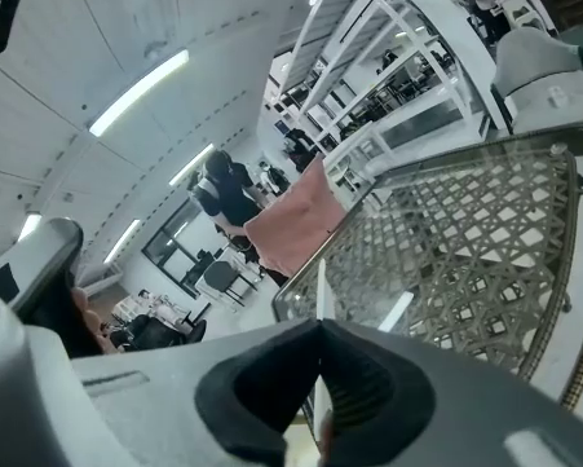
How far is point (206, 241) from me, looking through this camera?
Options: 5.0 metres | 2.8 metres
5.0 metres
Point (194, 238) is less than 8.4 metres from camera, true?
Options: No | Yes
Yes
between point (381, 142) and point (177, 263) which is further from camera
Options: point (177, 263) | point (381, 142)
point (177, 263)
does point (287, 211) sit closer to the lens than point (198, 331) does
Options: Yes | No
Yes
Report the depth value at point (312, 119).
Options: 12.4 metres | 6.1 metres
6.1 metres
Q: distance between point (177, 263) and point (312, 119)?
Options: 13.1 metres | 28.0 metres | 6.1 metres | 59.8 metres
6.1 metres
